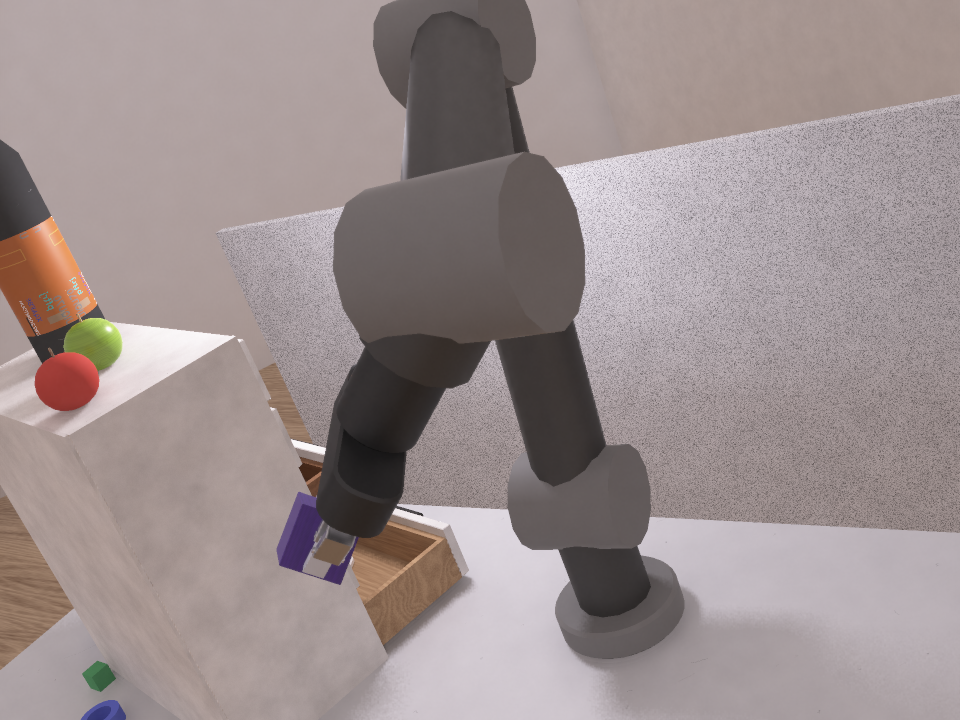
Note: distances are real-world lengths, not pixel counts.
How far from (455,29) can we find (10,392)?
678 millimetres

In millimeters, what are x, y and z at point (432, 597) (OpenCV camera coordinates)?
(-58, 292, 1335)

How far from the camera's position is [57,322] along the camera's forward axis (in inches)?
49.29

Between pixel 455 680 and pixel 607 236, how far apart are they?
25.01 inches

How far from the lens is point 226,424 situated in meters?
1.121

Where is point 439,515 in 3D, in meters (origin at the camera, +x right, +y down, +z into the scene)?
(-0.057, 0.221, 1.542)

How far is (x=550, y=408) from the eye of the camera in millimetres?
1071

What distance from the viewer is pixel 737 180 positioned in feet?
4.435

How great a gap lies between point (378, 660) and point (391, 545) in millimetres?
206

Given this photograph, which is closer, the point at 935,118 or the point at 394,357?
the point at 394,357

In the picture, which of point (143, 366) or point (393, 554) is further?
point (393, 554)

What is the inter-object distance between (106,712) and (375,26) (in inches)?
35.92

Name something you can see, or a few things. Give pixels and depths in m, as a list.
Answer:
- cube (98, 676): 1.429 m

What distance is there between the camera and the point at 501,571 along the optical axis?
136.1 cm

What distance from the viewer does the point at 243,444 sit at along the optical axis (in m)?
1.136

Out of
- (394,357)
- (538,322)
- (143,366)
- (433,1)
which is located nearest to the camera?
(538,322)

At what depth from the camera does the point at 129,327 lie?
4.307 feet

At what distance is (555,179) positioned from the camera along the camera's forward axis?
0.650 m
